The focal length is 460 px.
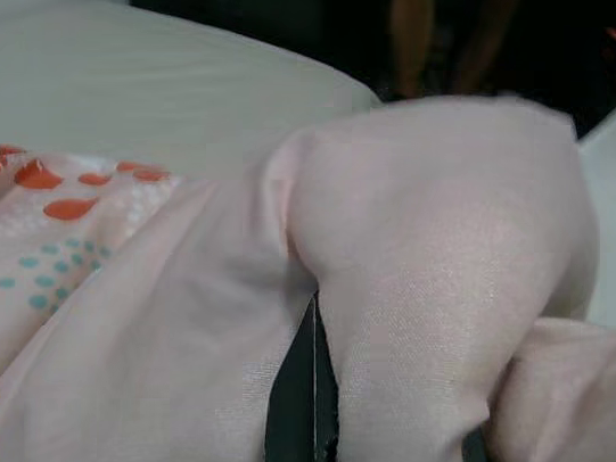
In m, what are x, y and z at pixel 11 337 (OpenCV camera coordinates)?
(-0.106, 0.038, 0.166)

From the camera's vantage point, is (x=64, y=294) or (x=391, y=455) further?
(x=64, y=294)

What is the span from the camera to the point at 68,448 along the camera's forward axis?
114mm

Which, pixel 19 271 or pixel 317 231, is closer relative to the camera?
pixel 317 231

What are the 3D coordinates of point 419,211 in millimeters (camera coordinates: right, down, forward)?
(22, -4, 90)

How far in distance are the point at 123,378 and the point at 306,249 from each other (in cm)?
6.3

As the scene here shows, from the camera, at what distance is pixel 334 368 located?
3.03 inches

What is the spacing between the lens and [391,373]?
0.070 metres

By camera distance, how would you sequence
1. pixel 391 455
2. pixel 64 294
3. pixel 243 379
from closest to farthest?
pixel 391 455, pixel 243 379, pixel 64 294

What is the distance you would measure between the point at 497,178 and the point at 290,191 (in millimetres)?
54

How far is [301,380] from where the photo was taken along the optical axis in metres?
0.075

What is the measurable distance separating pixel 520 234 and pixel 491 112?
5.9cm

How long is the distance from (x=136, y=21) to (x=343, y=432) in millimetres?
1074

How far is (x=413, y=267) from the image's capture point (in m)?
0.079

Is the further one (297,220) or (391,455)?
(297,220)

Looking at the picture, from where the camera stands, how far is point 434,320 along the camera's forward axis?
0.235 feet

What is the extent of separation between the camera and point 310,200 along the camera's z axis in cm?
11.7

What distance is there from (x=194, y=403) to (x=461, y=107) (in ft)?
0.343

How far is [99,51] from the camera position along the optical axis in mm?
852

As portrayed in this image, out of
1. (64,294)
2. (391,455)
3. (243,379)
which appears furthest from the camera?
(64,294)

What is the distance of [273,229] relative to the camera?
0.122 metres

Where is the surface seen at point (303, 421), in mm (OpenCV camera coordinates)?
(-1, 29, 71)

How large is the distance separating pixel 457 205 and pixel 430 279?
0.062 feet
